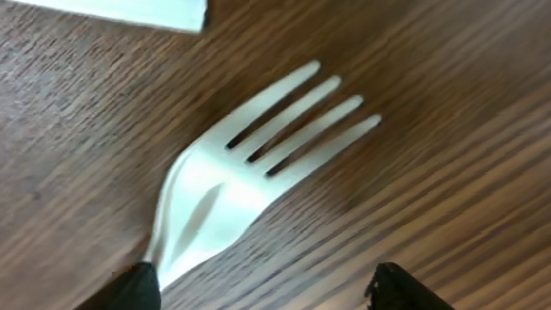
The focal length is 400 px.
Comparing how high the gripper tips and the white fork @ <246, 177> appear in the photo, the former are lower.
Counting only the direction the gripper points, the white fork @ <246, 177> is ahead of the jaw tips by 1.5 centimetres.
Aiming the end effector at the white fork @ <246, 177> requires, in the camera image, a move up.
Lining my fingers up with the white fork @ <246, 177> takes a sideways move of 0.5 centimetres left.
